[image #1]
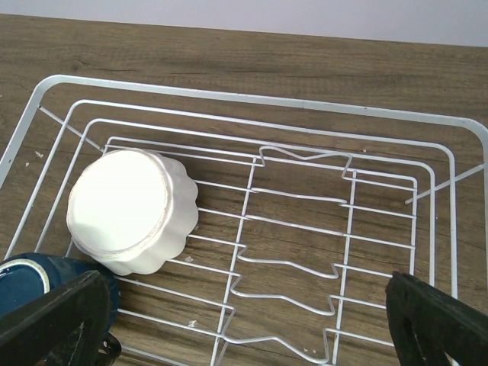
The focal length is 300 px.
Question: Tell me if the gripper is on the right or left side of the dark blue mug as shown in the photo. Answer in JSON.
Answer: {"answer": "right"}

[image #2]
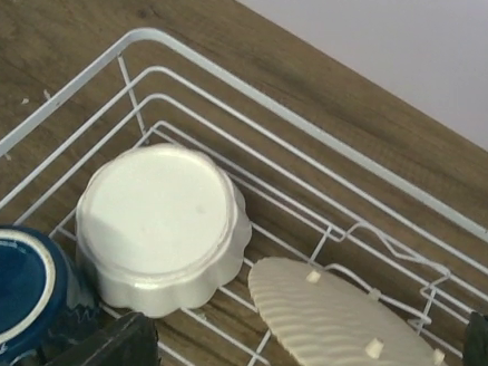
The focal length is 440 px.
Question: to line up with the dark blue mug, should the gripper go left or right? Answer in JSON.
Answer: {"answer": "left"}

